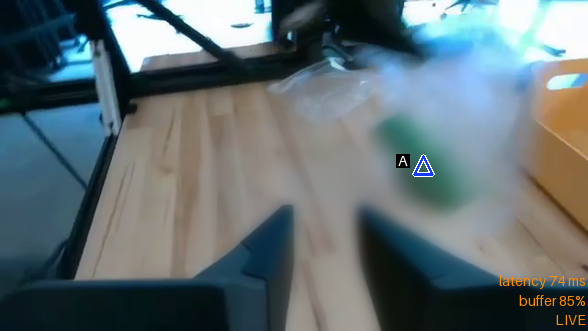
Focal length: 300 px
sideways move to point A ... 6.4 in to the right
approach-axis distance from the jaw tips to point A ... 11.7 in
